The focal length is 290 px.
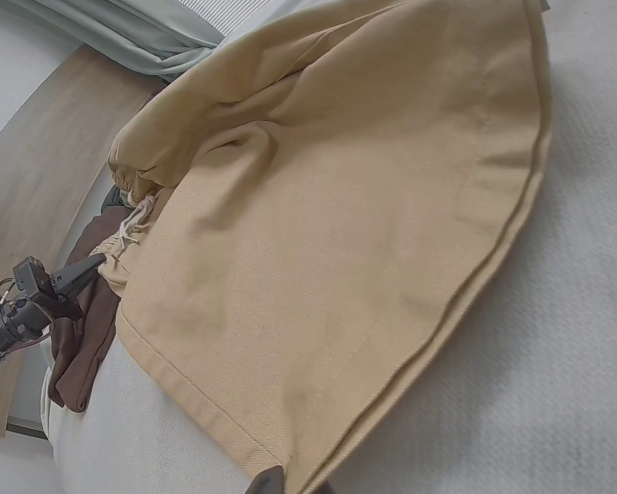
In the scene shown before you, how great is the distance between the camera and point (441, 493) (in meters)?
0.056

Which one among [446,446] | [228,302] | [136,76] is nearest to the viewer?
[446,446]

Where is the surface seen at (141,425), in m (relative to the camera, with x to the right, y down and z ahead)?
(-0.122, 0.124, 0.167)

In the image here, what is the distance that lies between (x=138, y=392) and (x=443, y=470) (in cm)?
22.5

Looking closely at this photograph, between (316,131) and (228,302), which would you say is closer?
(228,302)

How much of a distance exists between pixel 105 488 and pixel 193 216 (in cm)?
24.6

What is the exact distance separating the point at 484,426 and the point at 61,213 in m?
1.112

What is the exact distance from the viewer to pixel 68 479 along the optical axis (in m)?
0.239

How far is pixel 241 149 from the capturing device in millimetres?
207

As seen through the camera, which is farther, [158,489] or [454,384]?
[158,489]

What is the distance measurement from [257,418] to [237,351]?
0.032 meters

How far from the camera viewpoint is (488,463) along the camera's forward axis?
54 millimetres

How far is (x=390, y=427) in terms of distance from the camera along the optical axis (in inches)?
3.02

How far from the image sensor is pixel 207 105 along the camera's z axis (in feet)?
0.692

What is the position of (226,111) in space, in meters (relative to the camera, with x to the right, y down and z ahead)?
(-0.060, -0.104, 0.215)

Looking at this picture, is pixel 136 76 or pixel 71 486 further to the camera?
pixel 136 76

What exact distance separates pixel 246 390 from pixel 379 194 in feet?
0.330

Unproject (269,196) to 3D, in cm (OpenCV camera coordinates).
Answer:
(-2.3, -3.0, 17.7)

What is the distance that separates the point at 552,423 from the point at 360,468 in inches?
2.24

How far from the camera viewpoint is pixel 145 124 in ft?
0.774

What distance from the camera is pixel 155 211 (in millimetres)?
279

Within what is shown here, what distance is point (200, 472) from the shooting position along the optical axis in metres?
0.111

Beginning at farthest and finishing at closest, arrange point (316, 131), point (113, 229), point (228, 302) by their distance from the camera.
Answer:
1. point (113, 229)
2. point (316, 131)
3. point (228, 302)
